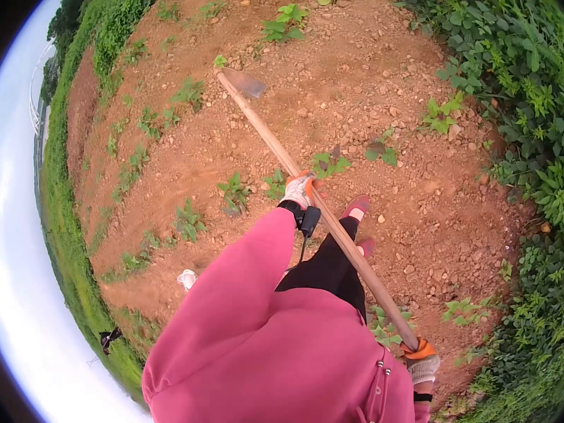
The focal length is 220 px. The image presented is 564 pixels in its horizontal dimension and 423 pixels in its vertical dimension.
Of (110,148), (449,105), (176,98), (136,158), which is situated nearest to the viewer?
(449,105)

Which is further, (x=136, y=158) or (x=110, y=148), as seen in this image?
(x=110, y=148)

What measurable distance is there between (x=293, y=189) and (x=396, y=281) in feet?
2.77

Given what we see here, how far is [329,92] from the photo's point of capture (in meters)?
1.00

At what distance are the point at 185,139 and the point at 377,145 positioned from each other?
4.058 feet

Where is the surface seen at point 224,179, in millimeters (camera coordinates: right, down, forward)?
(-355, -195, 1303)

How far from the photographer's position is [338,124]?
3.124 ft

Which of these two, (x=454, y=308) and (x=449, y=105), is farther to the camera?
(x=454, y=308)

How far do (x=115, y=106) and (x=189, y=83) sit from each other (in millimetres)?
1833

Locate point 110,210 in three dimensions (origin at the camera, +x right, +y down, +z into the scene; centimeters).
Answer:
(-207.4, -0.8, 199.5)

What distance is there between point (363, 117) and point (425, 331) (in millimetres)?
1380

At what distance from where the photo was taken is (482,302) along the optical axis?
666 mm

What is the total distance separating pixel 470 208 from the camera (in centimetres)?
79.9

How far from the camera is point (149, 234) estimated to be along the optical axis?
159.8cm

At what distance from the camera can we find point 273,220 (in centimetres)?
42.0

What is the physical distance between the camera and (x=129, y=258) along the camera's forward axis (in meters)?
1.74

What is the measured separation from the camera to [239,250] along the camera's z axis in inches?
12.31

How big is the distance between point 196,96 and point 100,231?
2638 mm

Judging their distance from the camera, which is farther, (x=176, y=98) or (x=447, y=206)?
(x=176, y=98)

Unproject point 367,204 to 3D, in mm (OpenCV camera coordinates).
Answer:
(426, -35, 1023)

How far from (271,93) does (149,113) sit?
94.8 centimetres

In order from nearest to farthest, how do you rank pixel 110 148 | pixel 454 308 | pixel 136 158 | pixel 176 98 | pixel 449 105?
pixel 449 105 < pixel 454 308 < pixel 176 98 < pixel 136 158 < pixel 110 148

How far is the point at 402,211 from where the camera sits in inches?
38.43
